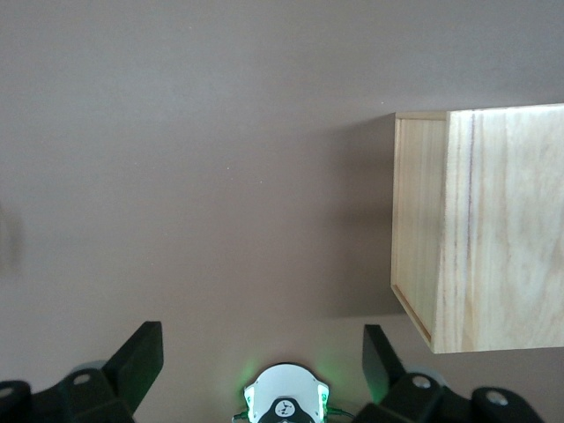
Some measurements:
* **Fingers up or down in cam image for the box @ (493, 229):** up
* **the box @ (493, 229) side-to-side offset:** 28.5 cm to the right
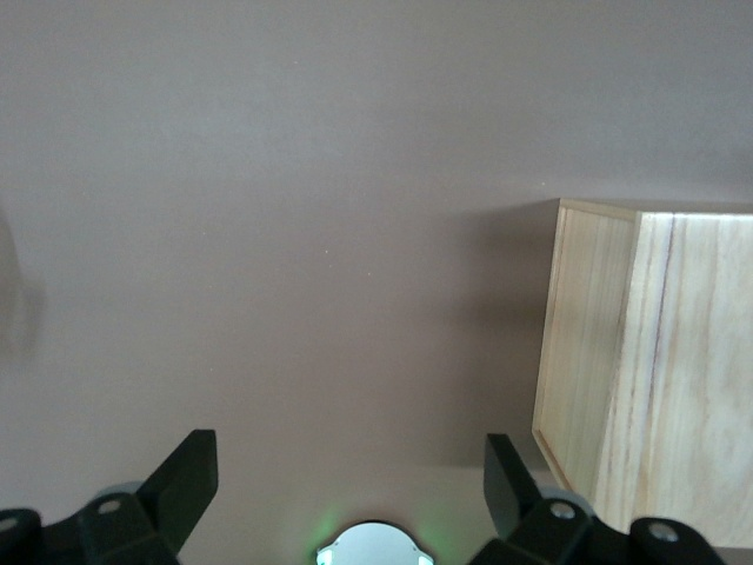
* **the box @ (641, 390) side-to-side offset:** 26.0 cm to the right
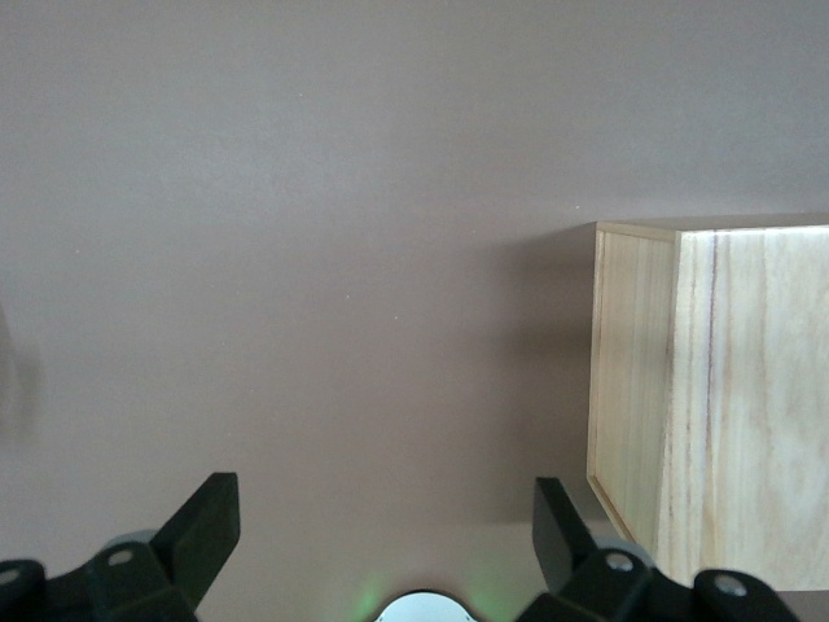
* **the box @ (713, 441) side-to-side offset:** 27.0 cm to the right
